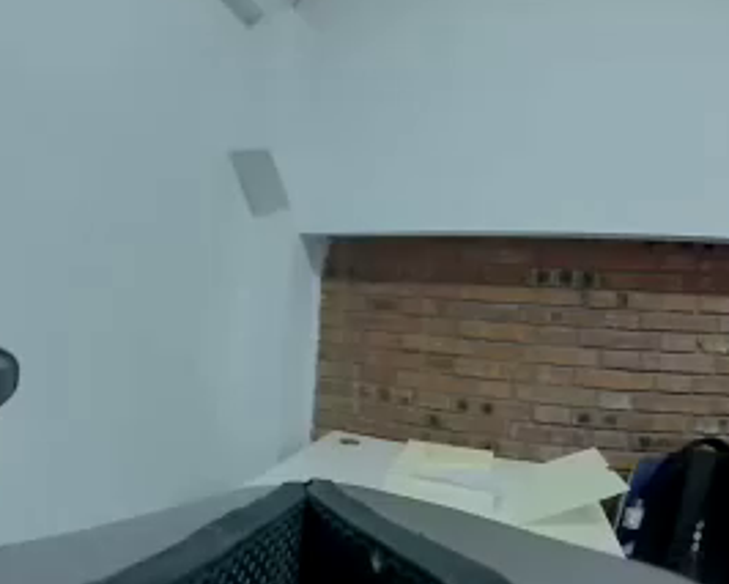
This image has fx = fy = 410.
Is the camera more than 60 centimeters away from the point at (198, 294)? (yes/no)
Yes
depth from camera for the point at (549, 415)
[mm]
The camera is 1191 millimeters from the point at (549, 415).
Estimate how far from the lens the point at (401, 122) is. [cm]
124.0 centimeters, roughly.
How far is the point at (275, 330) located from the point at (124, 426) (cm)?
They're about 53.3 centimeters apart.
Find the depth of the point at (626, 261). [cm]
The camera is 115.5 centimeters from the point at (626, 261).
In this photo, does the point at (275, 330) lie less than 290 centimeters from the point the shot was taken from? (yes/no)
Yes
